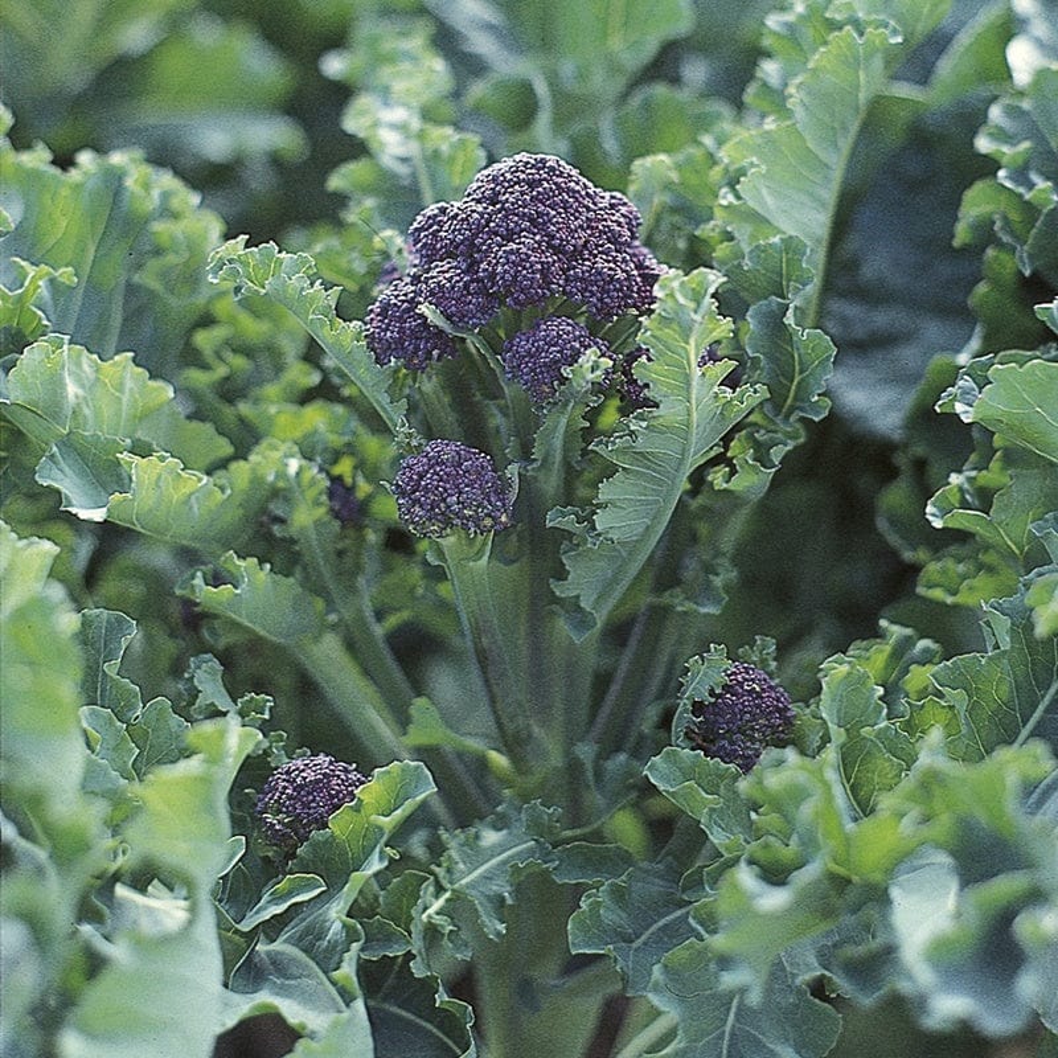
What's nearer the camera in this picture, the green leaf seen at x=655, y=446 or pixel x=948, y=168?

That would be the green leaf seen at x=655, y=446.

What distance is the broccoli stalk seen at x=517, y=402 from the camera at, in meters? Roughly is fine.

Around 0.74 m.

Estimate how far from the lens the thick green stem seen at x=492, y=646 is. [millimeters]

It's 770 mm away.

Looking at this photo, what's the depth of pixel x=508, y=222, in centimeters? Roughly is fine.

It's 74 cm away.

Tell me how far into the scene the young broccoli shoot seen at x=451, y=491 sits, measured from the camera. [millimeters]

713 mm from the camera.

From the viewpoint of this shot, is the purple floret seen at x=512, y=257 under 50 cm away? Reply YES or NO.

NO

